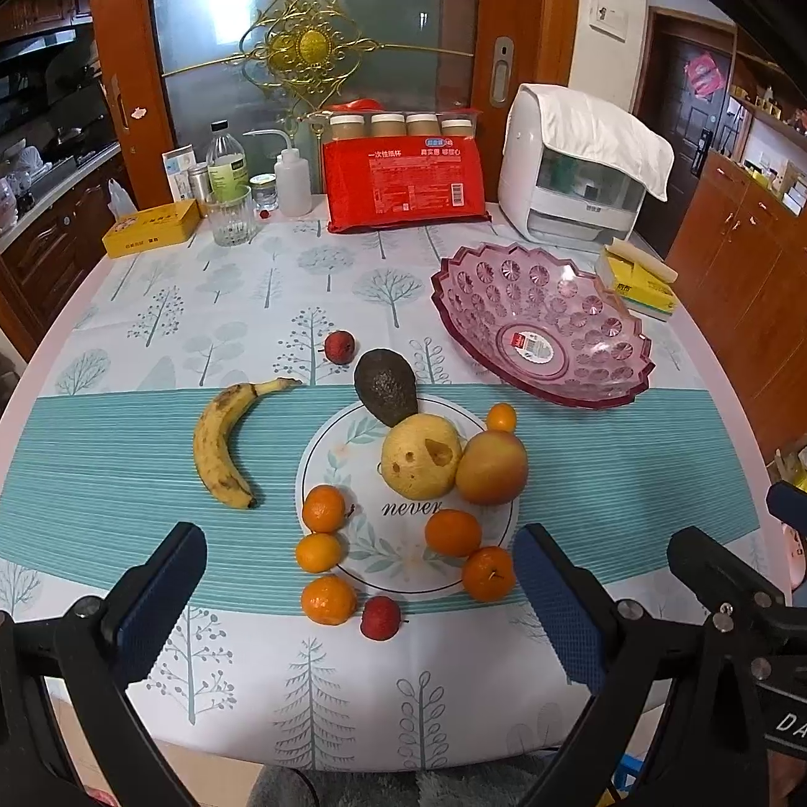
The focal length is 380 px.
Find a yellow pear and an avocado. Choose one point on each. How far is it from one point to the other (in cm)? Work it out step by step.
Yellow pear: at (420, 456), depth ≈ 29.1 cm
Avocado: at (387, 385), depth ≈ 34.3 cm
Difference across the image ≈ 6.3 cm
Depth difference = 34.3 − 29.1 = 5.2 cm
Straight-line distance = √(difference across the image² + depth difference²) = √(6.3² + 5.2²) = 8.2 cm
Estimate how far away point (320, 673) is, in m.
0.248
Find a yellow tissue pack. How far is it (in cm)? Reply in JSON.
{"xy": [639, 283], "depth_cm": 45.5}
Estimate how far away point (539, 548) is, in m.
0.094
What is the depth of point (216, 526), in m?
0.316
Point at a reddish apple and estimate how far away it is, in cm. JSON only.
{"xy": [493, 466], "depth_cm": 27.9}
